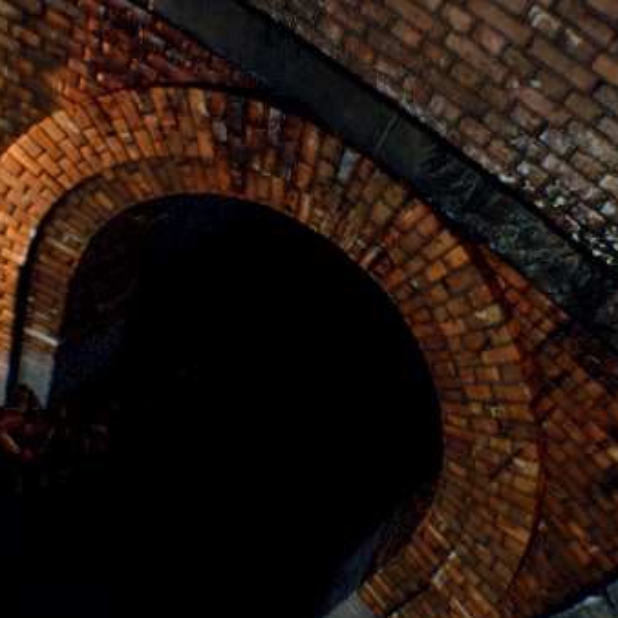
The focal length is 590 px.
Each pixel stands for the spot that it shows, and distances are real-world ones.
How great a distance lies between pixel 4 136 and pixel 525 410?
366 cm

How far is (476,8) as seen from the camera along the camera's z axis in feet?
8.49

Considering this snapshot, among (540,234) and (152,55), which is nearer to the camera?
(540,234)

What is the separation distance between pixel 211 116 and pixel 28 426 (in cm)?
388

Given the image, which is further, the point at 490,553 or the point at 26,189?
the point at 26,189

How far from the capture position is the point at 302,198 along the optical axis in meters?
3.51

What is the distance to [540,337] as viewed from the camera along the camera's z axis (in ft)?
9.85

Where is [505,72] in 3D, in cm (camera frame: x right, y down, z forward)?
(91, -108, 262)

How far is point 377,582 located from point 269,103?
144 inches

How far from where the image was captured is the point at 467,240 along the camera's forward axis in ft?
9.86

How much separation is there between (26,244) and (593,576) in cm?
429

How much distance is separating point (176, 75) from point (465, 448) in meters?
2.79

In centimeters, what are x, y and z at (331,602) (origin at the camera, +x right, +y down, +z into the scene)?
(24, 273, 538)

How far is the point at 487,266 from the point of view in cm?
303

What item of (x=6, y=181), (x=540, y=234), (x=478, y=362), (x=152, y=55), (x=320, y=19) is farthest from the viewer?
(x=6, y=181)

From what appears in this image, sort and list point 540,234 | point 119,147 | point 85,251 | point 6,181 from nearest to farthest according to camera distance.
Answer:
point 540,234
point 119,147
point 6,181
point 85,251

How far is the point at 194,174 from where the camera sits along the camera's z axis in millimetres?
3770

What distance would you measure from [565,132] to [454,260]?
2.64 ft

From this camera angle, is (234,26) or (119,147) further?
(119,147)

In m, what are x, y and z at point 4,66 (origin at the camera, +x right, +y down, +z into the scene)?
(-1.78, -1.43, 3.74)

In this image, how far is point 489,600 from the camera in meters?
3.57

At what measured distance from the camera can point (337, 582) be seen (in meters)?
5.74

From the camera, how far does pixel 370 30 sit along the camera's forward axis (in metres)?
2.86
